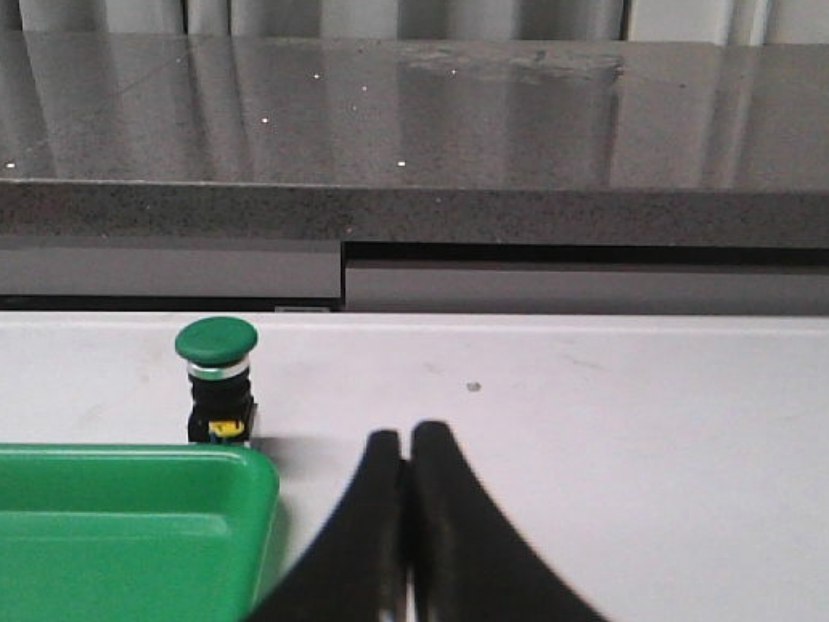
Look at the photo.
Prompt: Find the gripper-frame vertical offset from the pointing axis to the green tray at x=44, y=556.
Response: The gripper should go 6.8 in down.

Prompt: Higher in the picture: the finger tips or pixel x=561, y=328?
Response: Pixel x=561, y=328 is higher in the picture.

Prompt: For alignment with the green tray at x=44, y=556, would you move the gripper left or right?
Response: My answer: left.

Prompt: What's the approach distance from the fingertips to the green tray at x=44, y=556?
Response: I'd say 7.3 in.

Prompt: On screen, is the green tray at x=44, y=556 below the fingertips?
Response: Yes.

